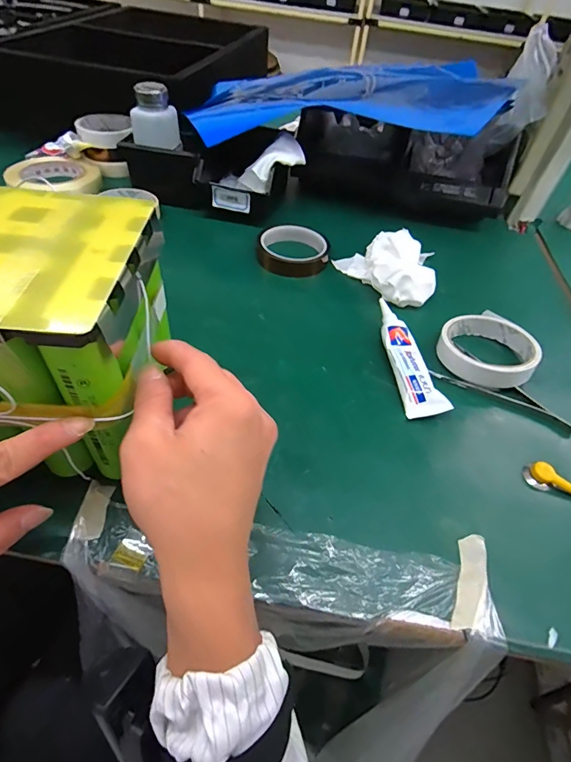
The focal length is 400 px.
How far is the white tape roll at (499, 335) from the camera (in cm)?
39.3
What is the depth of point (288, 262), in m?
0.491
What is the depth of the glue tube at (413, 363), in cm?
38.4
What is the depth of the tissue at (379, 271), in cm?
47.3
